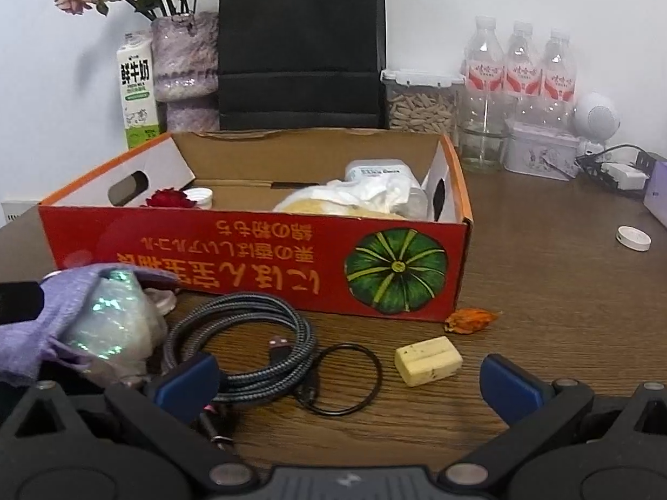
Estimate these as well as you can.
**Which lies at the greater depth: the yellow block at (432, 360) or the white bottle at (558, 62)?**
white bottle

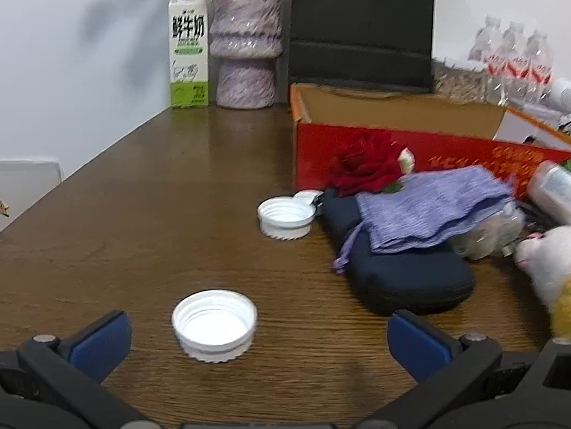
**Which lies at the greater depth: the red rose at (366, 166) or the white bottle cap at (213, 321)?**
red rose

